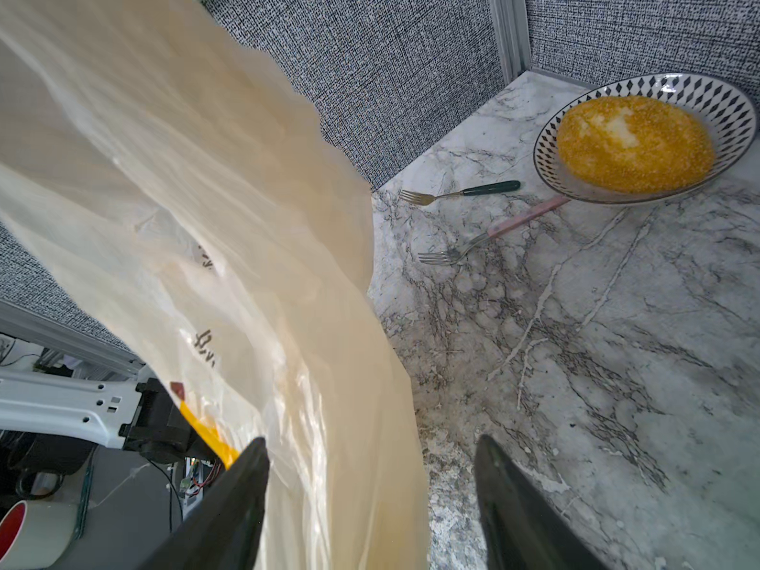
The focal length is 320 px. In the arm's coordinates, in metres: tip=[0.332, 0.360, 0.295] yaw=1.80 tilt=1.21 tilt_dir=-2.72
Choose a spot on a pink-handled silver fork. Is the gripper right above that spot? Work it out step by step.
Pink-handled silver fork: pixel (448, 257)
Going straight down, the gripper lands at: (514, 532)
Error right in the image ≈ -0.014 m
Error up in the image ≈ 0.311 m
Image right, in the arm's axes = (cos(yaw), sin(yaw)) = (cos(1.80), sin(1.80)) = (-0.227, 0.974)
Image up, in the arm's axes = (-sin(yaw), cos(yaw)) = (-0.974, -0.227)
Move = error right × image right + error up × image up = -0.014 × (-0.227, 0.974) + 0.311 × (-0.974, -0.227) = (-0.300, -0.084) m
Target = tip + move = (0.332, 0.360) + (-0.300, -0.084) = (0.032, 0.276) m
Distance to move = √((-0.300)² + (-0.084)²) = 0.312 m
Lined up (within 0.02 m)? 0.312 ≥ 0.02, so no
